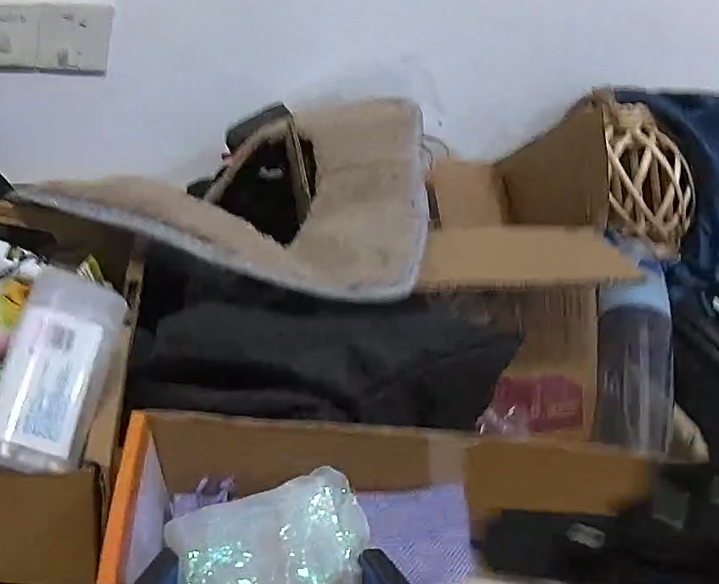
Which object, the surface at x=206, y=308 or the surface at x=510, y=405, has more distance to the camera?
The surface at x=510, y=405.

9 inches — is the surface at x=587, y=147 closer than that to the camera? (Y/N)
N.

Judge whether the open cardboard box at pixel x=551, y=470 lies more than 20 inches away from the camera. (Y/N)
N.

